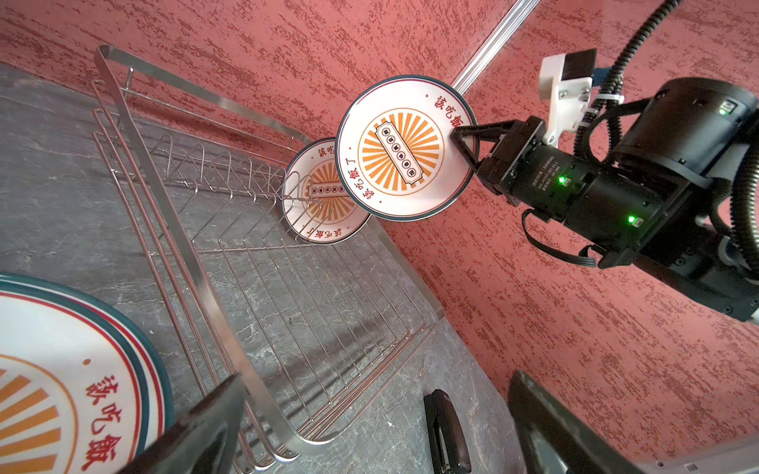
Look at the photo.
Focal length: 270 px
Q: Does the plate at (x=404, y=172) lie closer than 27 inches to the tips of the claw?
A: yes
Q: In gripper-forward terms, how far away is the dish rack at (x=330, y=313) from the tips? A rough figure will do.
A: 10 inches
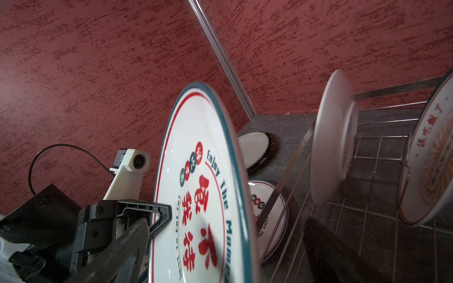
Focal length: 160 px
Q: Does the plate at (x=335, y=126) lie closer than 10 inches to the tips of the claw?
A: yes
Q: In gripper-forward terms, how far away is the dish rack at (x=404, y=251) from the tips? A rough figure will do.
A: 2 inches
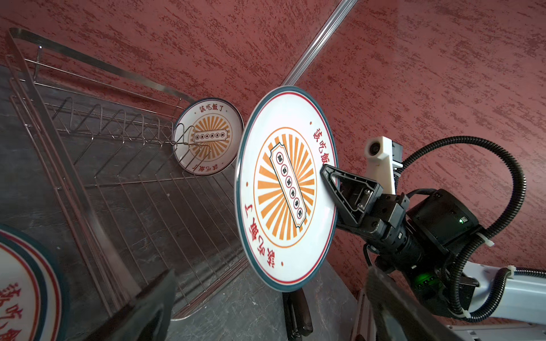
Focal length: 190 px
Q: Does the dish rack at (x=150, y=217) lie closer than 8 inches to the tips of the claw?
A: no
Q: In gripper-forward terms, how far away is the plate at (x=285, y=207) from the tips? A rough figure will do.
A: 4 inches
